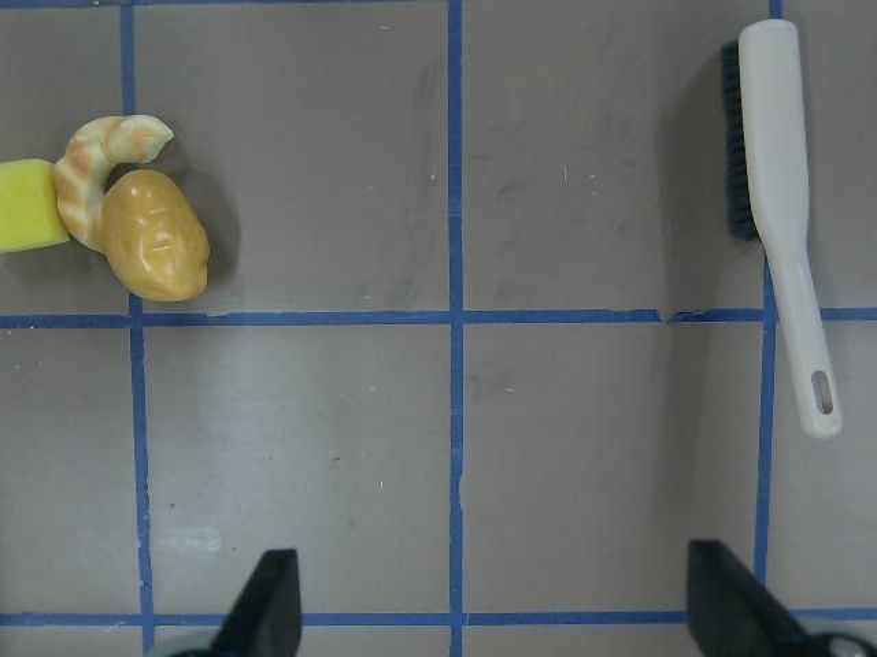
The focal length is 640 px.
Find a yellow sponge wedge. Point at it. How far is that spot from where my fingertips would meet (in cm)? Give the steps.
Where the fingertips would meet: at (488, 559), depth: about 16.0 cm
Yellow sponge wedge: at (32, 225), depth: about 45.2 cm
Ahead = object depth - fingertip depth = 45.2 - 16.0 = 29.2 cm
Right of the fingertips: about -30.4 cm
Down from the fingertips: about -13.3 cm
Distance = sqrt(ahead^2 + right^2 + down^2) = sqrt(29.2^2 + (-30.4)^2 + (-13.3)^2) = 44.2 cm
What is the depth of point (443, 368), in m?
0.486
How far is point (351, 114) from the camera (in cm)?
47.1
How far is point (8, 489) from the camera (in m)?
0.494
